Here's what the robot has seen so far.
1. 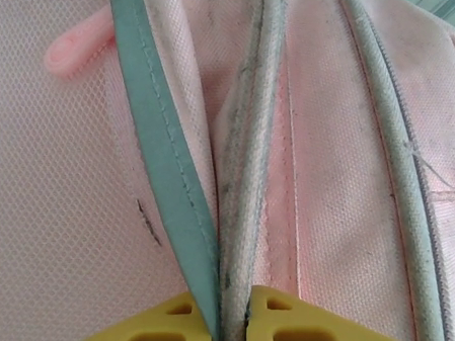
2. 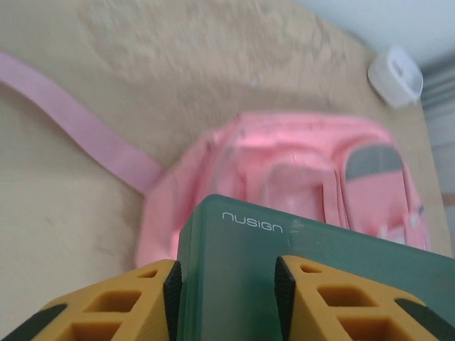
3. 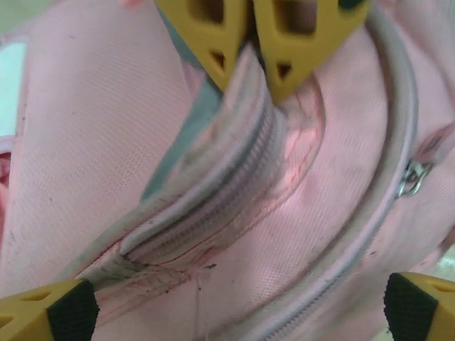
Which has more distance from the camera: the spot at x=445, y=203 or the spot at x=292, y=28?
The spot at x=445, y=203, I'd say.
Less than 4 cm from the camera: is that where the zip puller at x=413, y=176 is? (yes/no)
no
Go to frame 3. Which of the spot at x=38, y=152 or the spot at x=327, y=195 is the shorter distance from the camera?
I'd say the spot at x=327, y=195.
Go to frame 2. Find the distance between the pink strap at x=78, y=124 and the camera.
I'd estimate 19.4 cm.
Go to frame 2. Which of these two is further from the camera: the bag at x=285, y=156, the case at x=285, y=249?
The bag, I'd say.
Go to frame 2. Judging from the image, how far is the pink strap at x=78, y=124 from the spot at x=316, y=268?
18.3 cm or so.
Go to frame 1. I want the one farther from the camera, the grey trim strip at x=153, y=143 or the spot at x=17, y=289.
I'd go with the spot at x=17, y=289.
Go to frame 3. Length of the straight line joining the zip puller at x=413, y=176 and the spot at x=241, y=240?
Just about 5.4 cm.
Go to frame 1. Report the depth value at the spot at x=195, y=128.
The spot at x=195, y=128 sits about 9.3 cm away.
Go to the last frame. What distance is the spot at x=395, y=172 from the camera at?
Approximately 8.8 cm.
